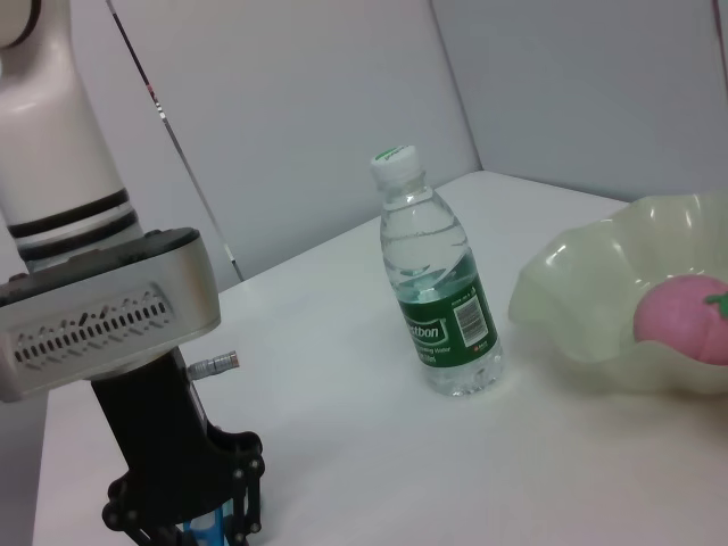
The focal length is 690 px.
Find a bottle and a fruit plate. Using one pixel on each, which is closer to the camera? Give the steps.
Bottle: pixel (430, 267), depth ≈ 45.3 cm
Fruit plate: pixel (580, 290), depth ≈ 51.8 cm
Compare the depths: 45.3 < 51.8
Closer: bottle
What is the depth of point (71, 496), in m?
0.554
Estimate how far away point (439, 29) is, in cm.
85.8
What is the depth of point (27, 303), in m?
0.307
